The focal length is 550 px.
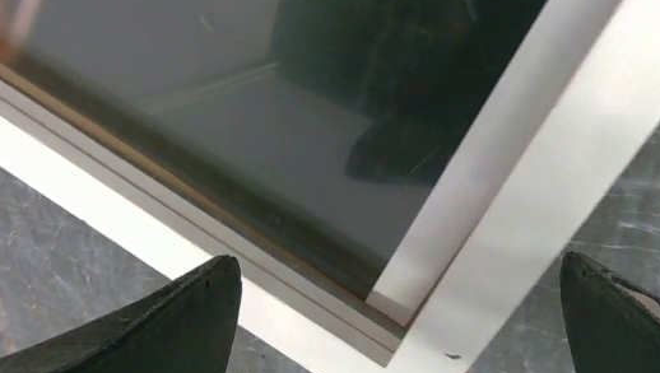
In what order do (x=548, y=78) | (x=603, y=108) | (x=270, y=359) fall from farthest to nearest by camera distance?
(x=270, y=359) > (x=548, y=78) > (x=603, y=108)

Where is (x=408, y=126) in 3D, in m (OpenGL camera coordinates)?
(0.024, 0.018, -0.166)

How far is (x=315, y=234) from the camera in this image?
0.649 feet

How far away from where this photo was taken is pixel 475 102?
6.00 inches

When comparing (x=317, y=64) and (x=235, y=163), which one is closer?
(x=317, y=64)

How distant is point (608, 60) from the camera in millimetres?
108

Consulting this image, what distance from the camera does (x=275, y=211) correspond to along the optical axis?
201 millimetres

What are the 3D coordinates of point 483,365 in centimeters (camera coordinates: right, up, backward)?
(5.5, -6.4, -19.0)

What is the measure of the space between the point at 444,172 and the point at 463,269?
35mm

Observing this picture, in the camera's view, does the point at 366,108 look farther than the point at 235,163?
No

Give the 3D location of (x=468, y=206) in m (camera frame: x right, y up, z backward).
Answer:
(0.043, -0.006, -0.167)

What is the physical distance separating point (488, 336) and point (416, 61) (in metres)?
0.080

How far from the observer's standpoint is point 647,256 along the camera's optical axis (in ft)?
0.488

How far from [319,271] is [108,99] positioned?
0.330ft

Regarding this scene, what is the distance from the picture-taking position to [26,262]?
0.935 feet

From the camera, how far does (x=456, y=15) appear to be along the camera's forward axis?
0.478ft

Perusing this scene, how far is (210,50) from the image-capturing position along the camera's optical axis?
7.35 inches

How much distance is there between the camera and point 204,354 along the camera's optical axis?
0.410ft

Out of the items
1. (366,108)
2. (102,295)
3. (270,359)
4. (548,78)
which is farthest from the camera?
(102,295)

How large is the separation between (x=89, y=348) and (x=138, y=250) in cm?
10.8

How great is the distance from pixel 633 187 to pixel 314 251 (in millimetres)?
108

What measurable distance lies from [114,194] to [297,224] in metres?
0.060

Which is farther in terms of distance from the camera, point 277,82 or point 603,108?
point 277,82
